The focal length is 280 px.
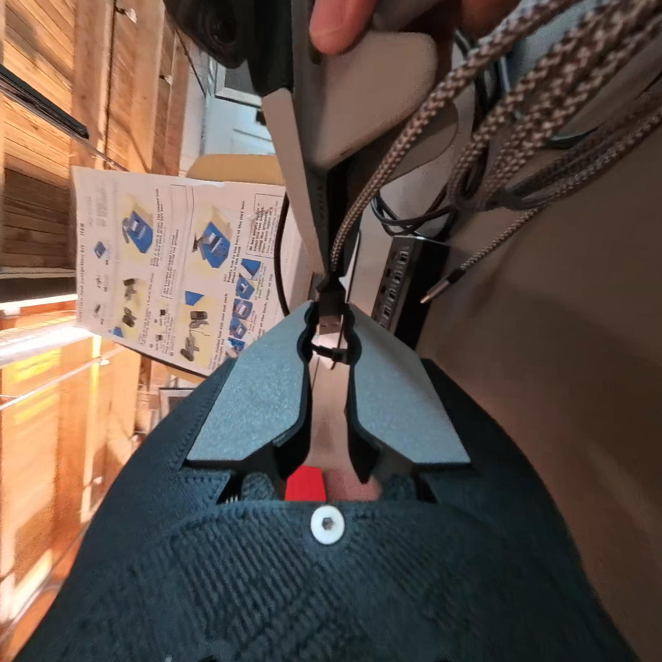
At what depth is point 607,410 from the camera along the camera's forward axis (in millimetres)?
88

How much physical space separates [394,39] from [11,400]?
11.963 feet

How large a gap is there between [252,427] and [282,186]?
37.1cm

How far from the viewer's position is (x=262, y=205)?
0.380 meters

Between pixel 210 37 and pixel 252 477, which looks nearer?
pixel 252 477

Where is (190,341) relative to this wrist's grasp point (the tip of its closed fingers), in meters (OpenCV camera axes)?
(-0.216, 0.031, 0.275)

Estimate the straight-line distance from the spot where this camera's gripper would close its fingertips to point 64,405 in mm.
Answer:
5231

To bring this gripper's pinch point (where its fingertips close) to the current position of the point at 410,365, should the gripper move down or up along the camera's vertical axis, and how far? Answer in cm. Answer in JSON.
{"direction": "down", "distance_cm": 2.7}

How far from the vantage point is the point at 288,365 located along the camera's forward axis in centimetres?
9.1

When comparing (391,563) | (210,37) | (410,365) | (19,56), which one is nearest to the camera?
(391,563)

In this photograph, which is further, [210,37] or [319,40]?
[210,37]

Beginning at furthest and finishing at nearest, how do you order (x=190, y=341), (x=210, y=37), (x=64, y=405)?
(x=64, y=405) > (x=190, y=341) > (x=210, y=37)

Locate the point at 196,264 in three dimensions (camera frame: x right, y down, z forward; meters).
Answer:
(-0.203, -0.100, 0.419)

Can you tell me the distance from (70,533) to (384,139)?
6.398 metres

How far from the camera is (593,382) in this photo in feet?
0.303

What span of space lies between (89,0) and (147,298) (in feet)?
16.215

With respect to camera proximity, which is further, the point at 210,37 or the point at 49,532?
the point at 49,532

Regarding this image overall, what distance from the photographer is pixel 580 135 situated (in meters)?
0.108

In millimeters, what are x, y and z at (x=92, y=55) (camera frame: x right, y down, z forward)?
(-2673, -3095, 3118)

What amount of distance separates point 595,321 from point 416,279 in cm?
10.3

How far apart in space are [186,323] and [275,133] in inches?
15.30

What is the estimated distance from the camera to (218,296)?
1.338ft

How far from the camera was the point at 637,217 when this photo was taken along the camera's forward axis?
0.291 feet

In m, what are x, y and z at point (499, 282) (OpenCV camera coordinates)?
(0.085, -0.024, 0.139)

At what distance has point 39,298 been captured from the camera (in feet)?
6.183

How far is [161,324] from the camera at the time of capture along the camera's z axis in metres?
0.447

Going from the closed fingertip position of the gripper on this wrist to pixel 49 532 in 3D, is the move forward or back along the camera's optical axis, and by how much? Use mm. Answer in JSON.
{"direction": "forward", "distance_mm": 3867}
